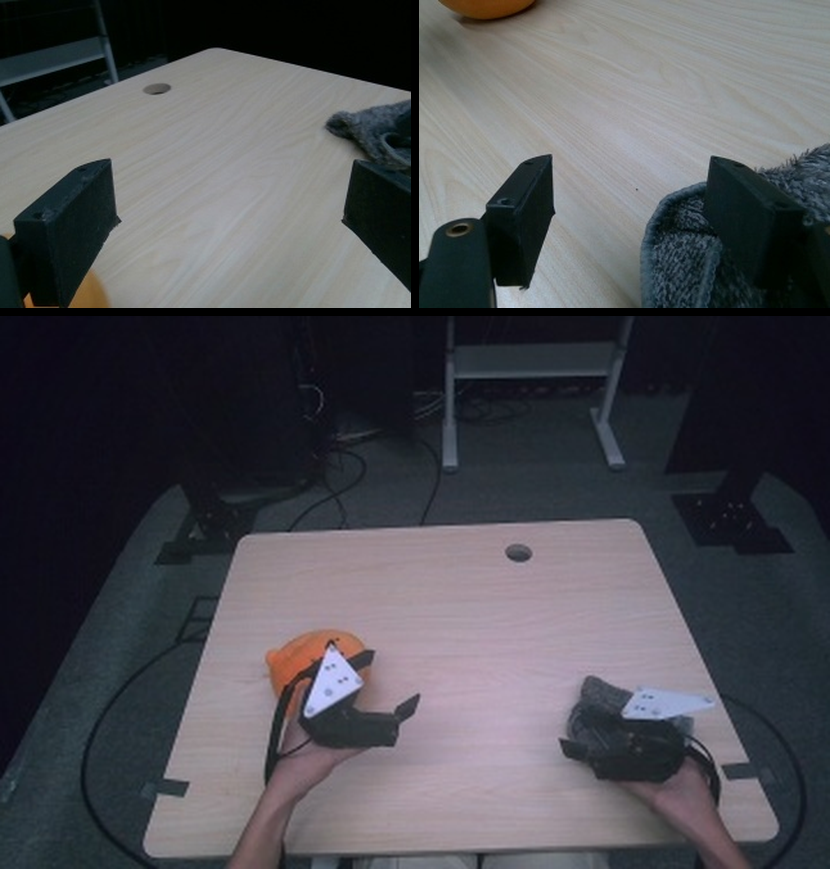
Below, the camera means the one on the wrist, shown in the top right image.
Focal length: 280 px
Input: I'm trying to figure out if the grey sock at pixel column 686, row 258 or the spot at column 744, row 34 is closer to the camera. Which? Tell me briefly.
Output: Should be the grey sock at pixel column 686, row 258.
Input: I'd like the distance from the camera to the spot at column 774, row 258. Give it in centimeters. Tell me briefly.
Output: 7.1 cm or so.
Input: please estimate depth for the spot at column 505, row 156
Give it in centimeters. Tell me briefly.
Output: 18.5 cm.
Input: Between the grey sock at pixel column 686, row 258 and the spot at column 645, row 121, how far is it (centimeters)? Tell me briefly.
Output: The distance is about 10.5 cm.
Input: Find the depth of the spot at column 645, row 121. Give it in centimeters. Tell me briefly.
Output: 19.4 cm.
Input: Quick one: depth of the spot at column 800, row 194 (centimeters)? Tell me briefly.
Output: 11.3 cm, roughly.
Input: Depth of the spot at column 637, row 185 from the viewer (centimeters)? Tell me briefly.
Output: I'd estimate 16.2 cm.
Input: Say the depth of the spot at column 558, row 177. Give it in centimeters. Tell me briefly.
Output: 17.0 cm from the camera.
